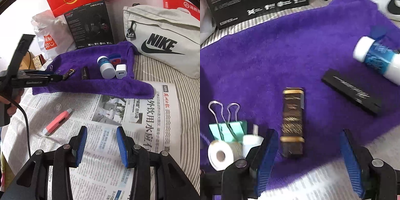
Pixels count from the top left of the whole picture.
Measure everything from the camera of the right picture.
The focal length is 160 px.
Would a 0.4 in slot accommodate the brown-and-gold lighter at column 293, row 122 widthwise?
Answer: No
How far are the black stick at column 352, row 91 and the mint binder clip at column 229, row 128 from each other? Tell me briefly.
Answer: Around 5.6 in.
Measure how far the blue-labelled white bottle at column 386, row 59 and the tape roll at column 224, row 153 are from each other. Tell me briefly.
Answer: Roughly 8.1 in in a straight line.
